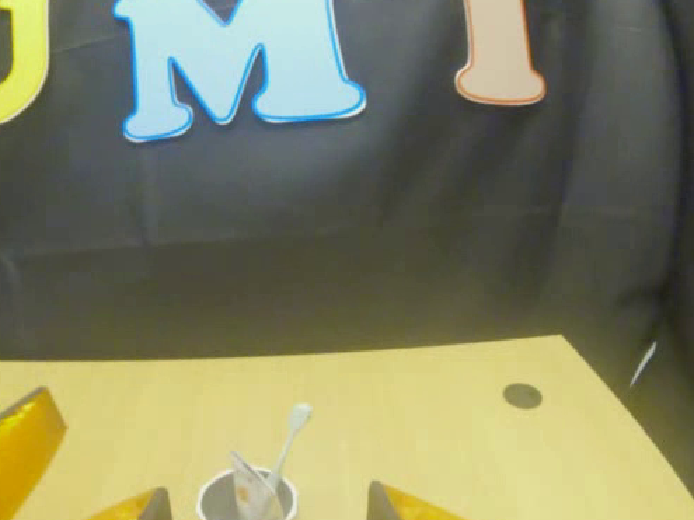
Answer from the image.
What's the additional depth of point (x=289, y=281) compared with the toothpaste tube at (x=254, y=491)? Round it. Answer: 42 centimeters
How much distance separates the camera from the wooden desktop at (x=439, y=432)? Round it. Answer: 48 centimeters
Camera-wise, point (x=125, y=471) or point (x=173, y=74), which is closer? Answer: point (x=125, y=471)
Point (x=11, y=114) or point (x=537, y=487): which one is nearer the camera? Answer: point (x=537, y=487)
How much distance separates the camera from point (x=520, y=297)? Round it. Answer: 71 centimeters
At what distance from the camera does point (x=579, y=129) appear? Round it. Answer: 61 centimeters
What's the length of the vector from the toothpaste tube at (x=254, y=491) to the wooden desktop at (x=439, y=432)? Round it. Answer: 29 centimeters
